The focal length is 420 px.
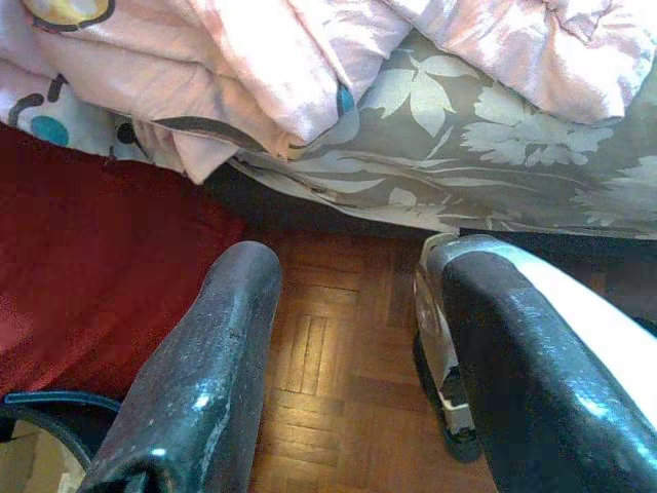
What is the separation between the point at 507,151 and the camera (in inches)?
13.03

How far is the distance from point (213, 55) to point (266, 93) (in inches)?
1.87

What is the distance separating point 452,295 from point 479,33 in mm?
239

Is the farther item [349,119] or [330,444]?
[330,444]

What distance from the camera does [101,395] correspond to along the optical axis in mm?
471

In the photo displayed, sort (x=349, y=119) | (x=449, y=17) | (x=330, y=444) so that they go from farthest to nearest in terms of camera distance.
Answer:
(x=330, y=444) → (x=349, y=119) → (x=449, y=17)

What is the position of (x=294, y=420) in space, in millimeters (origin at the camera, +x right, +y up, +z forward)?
(-51, -281, 664)

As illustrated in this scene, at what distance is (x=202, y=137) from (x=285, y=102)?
8.3 cm

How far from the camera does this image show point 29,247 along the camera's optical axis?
1.313 ft

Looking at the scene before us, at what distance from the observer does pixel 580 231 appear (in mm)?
456

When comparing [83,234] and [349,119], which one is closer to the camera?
[349,119]

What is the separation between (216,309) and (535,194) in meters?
0.39

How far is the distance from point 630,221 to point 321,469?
1.778ft

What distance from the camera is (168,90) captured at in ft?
0.94

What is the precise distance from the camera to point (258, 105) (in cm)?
28.8

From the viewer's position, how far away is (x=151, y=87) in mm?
285

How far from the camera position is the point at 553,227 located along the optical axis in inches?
17.84

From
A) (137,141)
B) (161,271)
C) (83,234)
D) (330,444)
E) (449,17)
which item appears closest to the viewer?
(449,17)

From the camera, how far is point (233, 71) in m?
0.27

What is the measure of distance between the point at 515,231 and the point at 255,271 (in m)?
0.49

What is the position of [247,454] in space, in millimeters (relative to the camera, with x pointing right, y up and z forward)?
(-13, -35, 69)

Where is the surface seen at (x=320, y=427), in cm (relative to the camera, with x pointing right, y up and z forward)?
(-0.8, -28.9, 65.4)

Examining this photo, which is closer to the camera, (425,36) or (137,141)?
(425,36)
